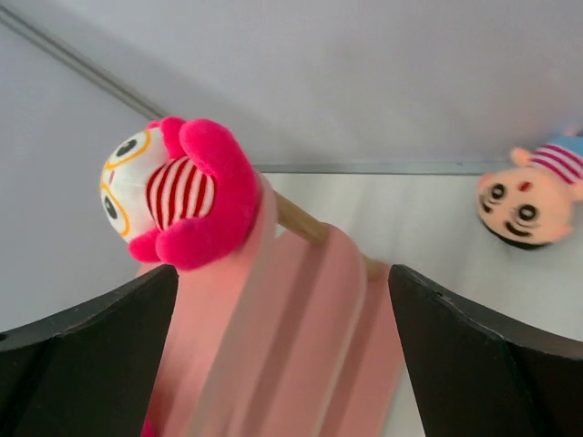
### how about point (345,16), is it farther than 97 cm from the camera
No

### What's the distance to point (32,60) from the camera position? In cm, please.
67.8

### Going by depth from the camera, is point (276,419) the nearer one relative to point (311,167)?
Yes

